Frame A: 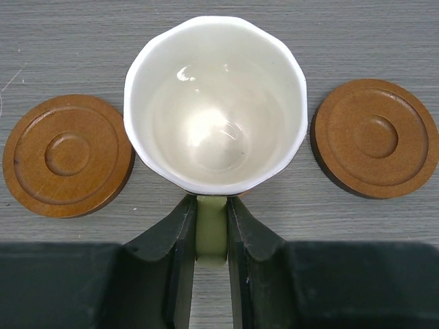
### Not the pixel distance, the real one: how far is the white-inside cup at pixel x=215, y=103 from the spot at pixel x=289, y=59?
1.9 inches

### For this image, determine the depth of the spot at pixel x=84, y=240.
8.7 inches

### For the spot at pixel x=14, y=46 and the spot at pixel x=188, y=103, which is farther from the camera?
The spot at pixel x=14, y=46

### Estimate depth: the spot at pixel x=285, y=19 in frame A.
10.8 inches

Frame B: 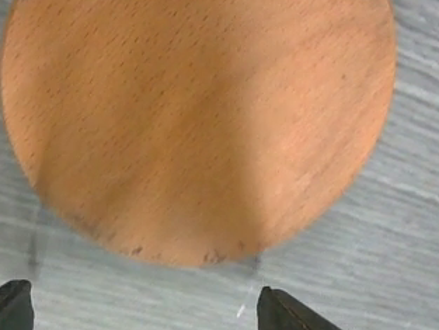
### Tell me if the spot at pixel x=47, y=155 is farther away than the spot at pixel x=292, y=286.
No

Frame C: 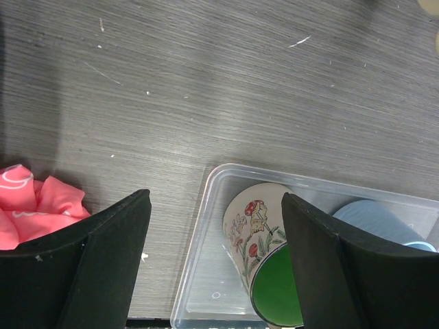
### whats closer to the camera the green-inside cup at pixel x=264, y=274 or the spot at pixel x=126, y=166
The green-inside cup at pixel x=264, y=274

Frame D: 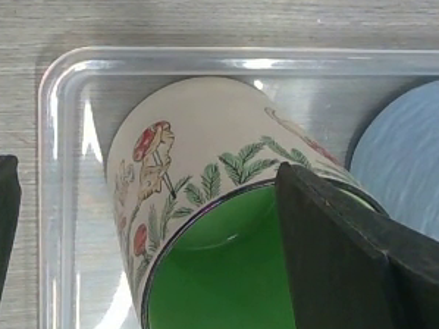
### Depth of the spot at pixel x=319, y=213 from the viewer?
4.5 inches

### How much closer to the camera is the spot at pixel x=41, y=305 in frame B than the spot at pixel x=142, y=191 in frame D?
3.0 inches

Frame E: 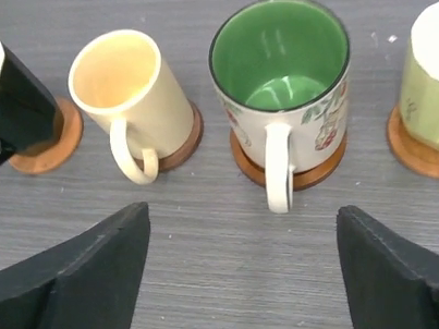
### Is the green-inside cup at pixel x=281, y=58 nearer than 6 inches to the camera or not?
No

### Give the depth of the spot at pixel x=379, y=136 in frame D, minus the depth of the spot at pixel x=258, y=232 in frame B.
7.1 inches

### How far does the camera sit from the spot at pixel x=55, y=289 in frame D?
12.8 inches

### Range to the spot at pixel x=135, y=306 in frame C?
13.5 inches

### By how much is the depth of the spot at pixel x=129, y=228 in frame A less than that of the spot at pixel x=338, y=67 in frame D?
3.5 inches

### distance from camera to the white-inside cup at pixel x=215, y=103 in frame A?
6.0 inches

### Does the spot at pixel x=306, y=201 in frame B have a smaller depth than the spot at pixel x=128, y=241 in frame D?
Yes

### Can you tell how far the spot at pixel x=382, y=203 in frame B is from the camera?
6.1 inches

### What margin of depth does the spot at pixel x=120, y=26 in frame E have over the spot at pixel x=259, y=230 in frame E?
5.5 inches

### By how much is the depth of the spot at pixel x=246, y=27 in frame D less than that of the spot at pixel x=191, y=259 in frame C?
1.9 inches

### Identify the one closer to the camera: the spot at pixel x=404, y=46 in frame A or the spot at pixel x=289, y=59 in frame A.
The spot at pixel x=289, y=59 in frame A

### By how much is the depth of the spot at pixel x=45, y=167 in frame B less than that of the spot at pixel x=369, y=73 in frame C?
6.7 inches

